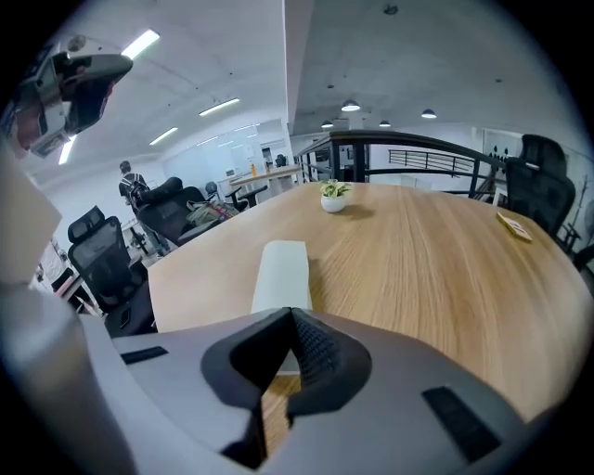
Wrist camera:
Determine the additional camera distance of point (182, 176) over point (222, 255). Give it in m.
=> The gap is 3.86 m.
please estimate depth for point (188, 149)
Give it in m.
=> I'd say 3.76 m.
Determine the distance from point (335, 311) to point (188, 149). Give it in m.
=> About 6.17 m.
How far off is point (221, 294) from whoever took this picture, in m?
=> It's about 0.18 m away.
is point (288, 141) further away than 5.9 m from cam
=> No
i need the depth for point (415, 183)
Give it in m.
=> The camera is 6.01 m from point (415, 183).
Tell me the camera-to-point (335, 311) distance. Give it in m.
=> Somewhere near 0.14 m.
